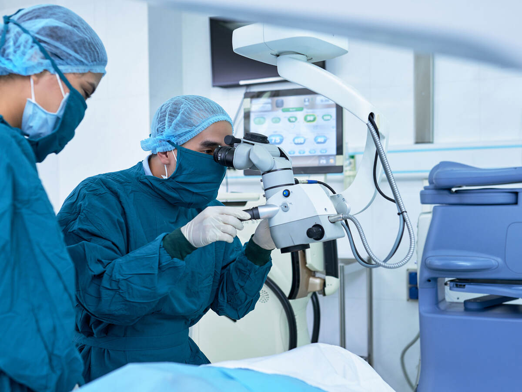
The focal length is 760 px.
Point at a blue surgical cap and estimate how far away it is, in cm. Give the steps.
Position in the image: (182, 121)
Opposite edges: (141, 142), (216, 103)
Span in pixels = √((216 − 141)² + (142 − 103)²) = 85 px
Real span ≈ 26.4 cm
Distance = focal length × real span / span in pixels = 760 × 26.4 / 85 = 236.0 cm
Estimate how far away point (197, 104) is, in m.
2.387
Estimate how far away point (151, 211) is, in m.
2.341
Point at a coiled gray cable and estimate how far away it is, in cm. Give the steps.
Position in the image: (397, 204)
Opposite edges: (370, 122), (391, 267)
Span in pixels = √((391 − 370)² + (267 − 122)²) = 147 px
Real span ≈ 37.8 cm
Distance = focal length × real span / span in pixels = 760 × 37.8 / 147 = 195.4 cm
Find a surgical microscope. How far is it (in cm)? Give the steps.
Position in the image: (278, 180)
Opposite edges: (272, 25), (362, 264)
Span in pixels = √((362 − 272)² + (264 − 25)²) = 255 px
Real span ≈ 69.0 cm
Distance = focal length × real span / span in pixels = 760 × 69.0 / 255 = 205.6 cm
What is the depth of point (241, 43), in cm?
205.4
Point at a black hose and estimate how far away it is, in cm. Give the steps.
Position in the image: (375, 163)
Opposite edges: (371, 113), (383, 196)
Span in pixels = √((383 − 371)² + (196 − 113)²) = 84 px
Real span ≈ 22.9 cm
Distance = focal length × real span / span in pixels = 760 × 22.9 / 84 = 207.2 cm
